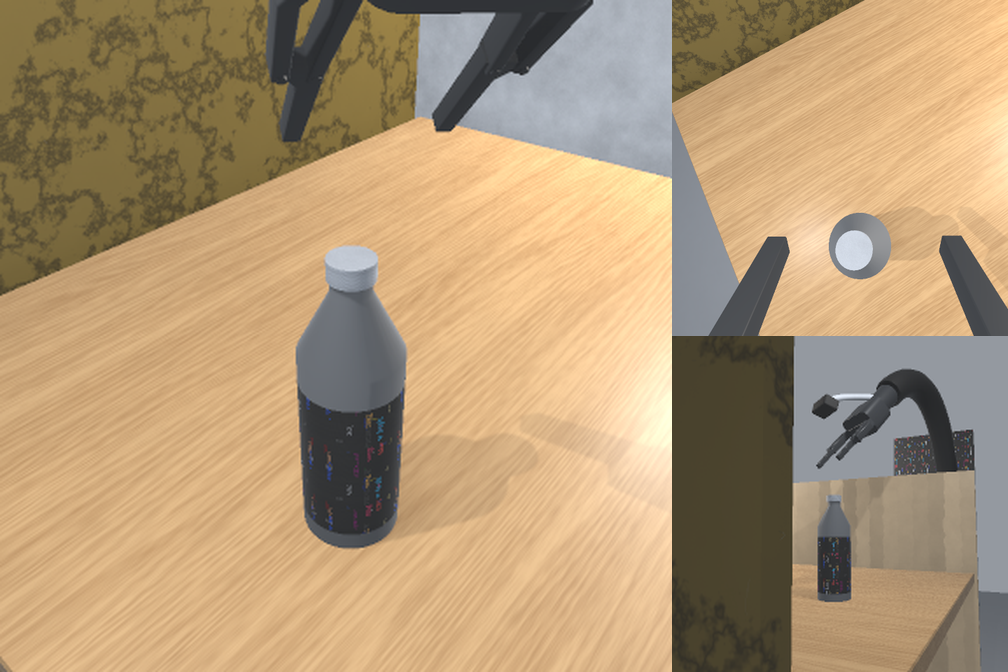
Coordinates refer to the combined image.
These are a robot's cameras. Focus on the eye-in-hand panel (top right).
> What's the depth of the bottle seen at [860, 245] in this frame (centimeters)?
around 16.8 centimeters
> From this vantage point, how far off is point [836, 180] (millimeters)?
around 407 millimeters
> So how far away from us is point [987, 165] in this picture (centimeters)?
around 36.7 centimeters
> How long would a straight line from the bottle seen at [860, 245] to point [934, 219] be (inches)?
around 9.6 inches
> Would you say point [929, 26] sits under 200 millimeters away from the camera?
no
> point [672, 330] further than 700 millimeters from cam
yes
